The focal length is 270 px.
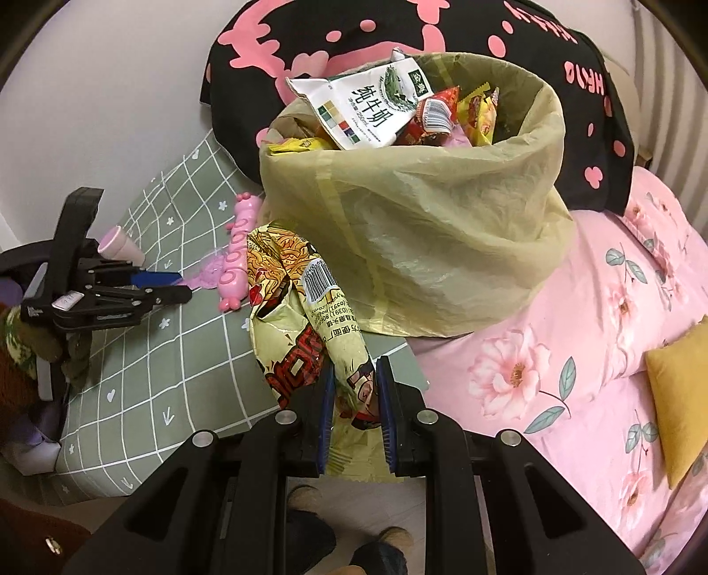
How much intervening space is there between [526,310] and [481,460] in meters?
0.32

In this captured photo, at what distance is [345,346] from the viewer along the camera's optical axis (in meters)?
0.11

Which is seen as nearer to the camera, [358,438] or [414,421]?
[414,421]

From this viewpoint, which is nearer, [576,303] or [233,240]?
[233,240]

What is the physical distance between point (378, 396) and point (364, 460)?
0.096 ft

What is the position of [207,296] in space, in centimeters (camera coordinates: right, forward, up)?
(-14.0, 24.0, 0.1)

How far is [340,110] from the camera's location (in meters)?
0.14

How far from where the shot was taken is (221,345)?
0.20 meters

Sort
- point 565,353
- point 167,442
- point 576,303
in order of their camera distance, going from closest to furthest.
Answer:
point 167,442 < point 565,353 < point 576,303

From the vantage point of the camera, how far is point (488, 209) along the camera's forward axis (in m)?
0.11

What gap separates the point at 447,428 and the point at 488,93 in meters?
0.23

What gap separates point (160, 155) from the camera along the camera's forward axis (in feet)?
1.05

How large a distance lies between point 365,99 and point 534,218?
0.429ft

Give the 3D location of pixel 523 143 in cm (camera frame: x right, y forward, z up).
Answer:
(7.4, 8.8, 6.7)

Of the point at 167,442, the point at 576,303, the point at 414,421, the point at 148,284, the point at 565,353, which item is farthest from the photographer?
the point at 576,303

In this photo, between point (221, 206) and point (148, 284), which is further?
point (221, 206)

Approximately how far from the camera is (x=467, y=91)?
18.3 cm

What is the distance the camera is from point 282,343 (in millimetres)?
126

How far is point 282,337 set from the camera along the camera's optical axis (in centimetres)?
12.6

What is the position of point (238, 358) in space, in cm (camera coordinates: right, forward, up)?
(-8.8, 19.5, -4.8)

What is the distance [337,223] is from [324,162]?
0.03 metres

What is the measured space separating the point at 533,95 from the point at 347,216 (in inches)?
6.78

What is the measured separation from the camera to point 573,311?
303 millimetres
